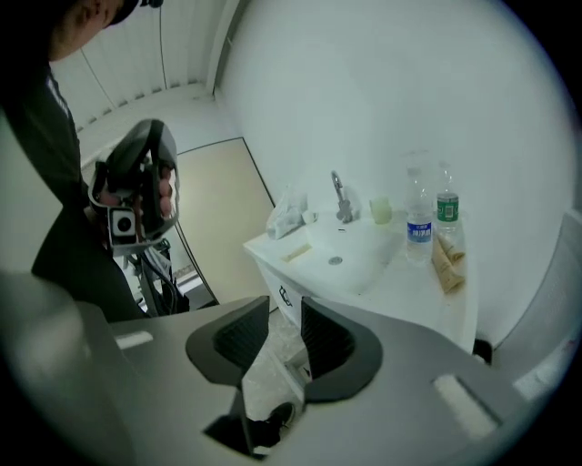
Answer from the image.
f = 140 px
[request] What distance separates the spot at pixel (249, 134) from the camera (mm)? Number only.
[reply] 1171
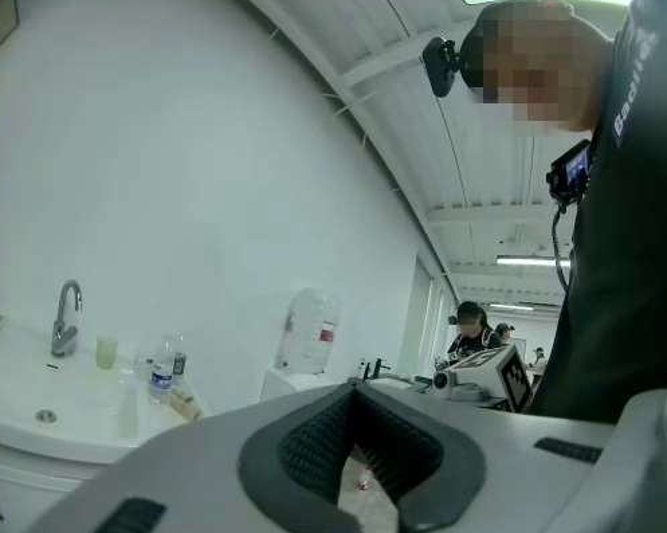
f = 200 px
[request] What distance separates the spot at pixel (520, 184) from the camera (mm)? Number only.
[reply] 1607
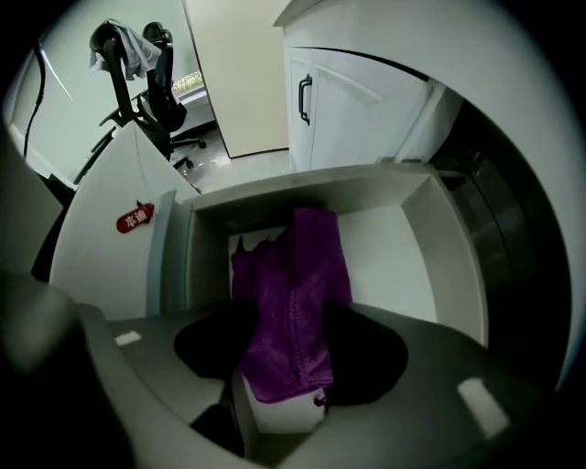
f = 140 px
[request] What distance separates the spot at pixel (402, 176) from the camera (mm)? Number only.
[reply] 96
